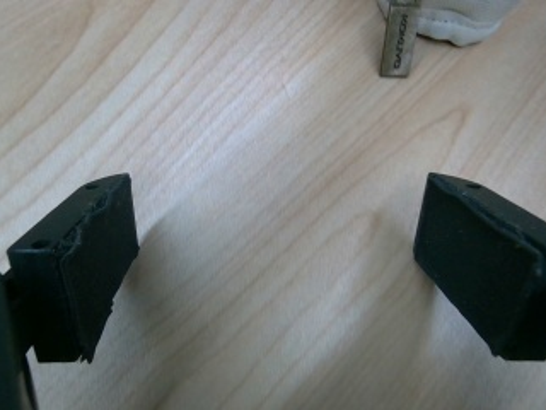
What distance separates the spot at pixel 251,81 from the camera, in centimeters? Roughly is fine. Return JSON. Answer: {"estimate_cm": 13}
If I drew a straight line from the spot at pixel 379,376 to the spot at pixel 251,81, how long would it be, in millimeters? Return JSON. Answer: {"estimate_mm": 99}
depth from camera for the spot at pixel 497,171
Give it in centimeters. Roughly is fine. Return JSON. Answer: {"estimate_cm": 12}
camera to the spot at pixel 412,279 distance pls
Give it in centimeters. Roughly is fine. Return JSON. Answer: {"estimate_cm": 11}
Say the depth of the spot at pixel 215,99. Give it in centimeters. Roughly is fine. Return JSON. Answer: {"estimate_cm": 13}
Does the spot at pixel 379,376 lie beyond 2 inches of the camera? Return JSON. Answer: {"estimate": true}
